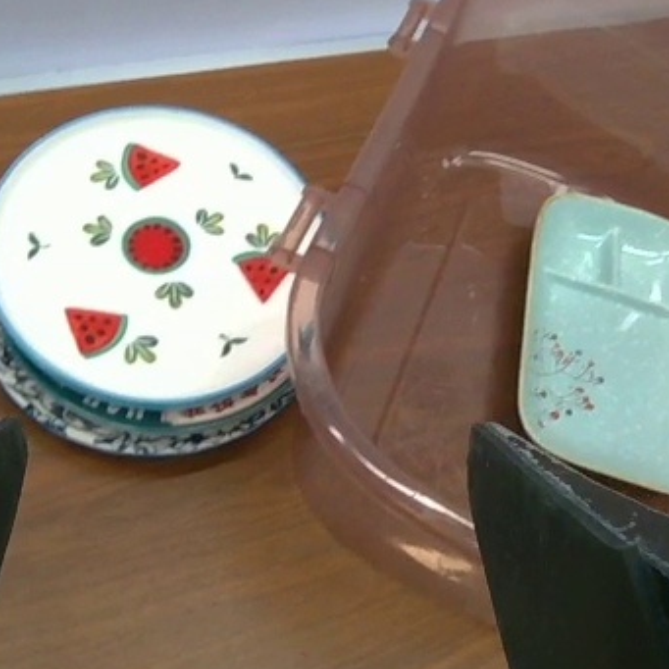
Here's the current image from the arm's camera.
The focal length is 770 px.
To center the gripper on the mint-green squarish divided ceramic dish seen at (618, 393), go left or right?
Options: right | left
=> right
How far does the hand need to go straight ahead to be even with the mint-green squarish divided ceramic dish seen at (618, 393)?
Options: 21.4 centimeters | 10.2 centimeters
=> 21.4 centimeters
